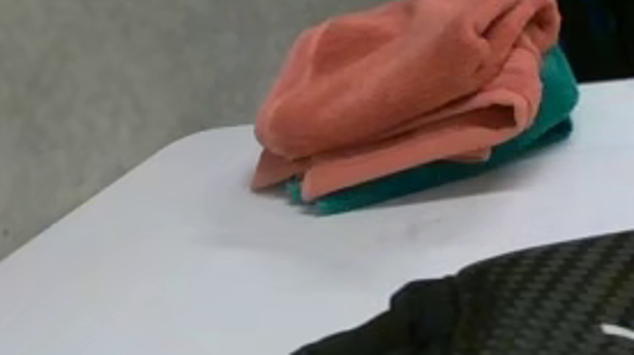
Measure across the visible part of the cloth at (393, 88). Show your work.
Real span: about 21.4 cm
Endpoints: (258, 120), (545, 54)
Span in pixels = sqrt((545 - 258)^2 + (120 - 54)^2) = 294 px
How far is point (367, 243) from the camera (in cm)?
57.7
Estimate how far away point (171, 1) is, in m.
0.983
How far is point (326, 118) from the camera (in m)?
0.637
